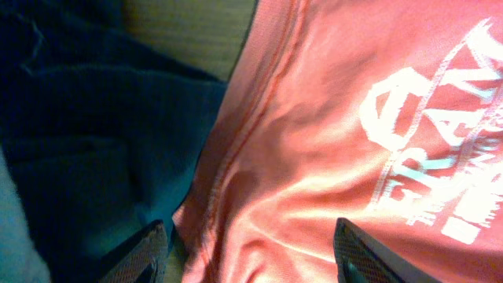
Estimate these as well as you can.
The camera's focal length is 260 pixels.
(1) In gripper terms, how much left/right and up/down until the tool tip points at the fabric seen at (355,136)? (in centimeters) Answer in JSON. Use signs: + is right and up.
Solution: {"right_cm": 5.4, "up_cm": 1.7}
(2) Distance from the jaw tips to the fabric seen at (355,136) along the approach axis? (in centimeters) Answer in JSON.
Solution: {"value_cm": 4.8}
